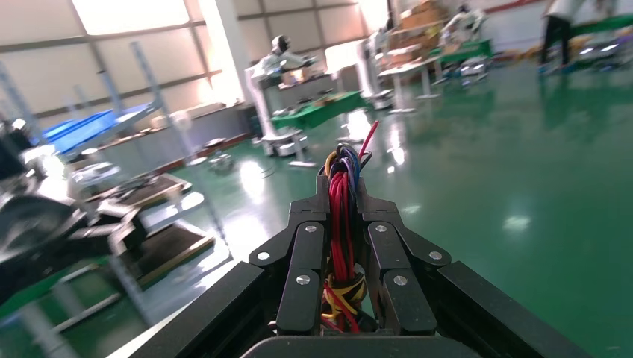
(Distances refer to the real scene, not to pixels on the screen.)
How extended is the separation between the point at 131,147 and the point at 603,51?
26.040 ft

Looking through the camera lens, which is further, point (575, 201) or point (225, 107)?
point (225, 107)

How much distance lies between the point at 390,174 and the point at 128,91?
458.0cm

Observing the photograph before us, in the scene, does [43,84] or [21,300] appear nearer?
[21,300]

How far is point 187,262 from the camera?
1.80 meters

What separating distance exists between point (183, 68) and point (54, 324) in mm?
4682

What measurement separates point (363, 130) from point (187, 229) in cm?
361.0

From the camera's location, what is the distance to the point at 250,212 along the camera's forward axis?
3355mm

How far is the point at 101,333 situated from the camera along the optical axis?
6.730 feet

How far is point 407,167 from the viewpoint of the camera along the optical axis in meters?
3.43

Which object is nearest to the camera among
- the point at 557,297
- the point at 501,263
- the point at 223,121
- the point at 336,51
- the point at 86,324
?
the point at 557,297

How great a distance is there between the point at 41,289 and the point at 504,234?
238.2 cm

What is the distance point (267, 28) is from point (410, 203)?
523.1cm

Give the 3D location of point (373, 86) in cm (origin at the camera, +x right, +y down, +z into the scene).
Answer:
(112.2, -197.4, 666.0)

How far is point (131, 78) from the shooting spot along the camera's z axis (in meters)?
5.33

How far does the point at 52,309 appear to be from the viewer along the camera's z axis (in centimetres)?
247.5

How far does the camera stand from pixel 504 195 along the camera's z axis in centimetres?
247.6

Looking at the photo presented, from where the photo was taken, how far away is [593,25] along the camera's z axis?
517.5 cm

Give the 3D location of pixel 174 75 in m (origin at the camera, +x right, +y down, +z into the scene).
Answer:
(-2.555, -1.889, 5.726)

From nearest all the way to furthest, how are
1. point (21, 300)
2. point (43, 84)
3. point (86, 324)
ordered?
point (21, 300)
point (86, 324)
point (43, 84)

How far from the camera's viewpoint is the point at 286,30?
21.923 ft

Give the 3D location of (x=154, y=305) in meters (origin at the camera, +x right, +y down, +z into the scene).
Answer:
(-0.794, 0.597, 1.567)

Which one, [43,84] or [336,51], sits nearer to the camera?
[43,84]
